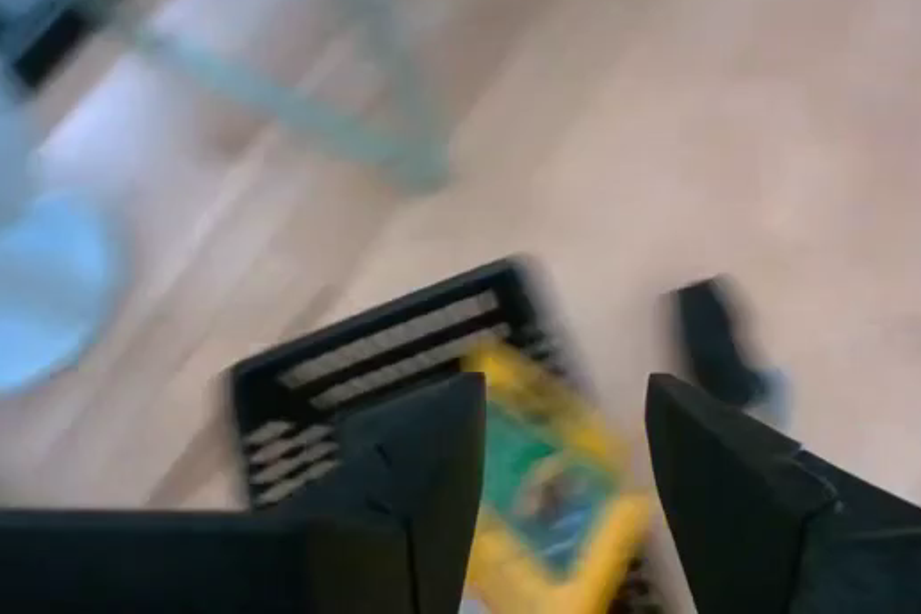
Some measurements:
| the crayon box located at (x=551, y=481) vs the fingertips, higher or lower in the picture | lower |
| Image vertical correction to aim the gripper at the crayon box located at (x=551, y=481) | down |
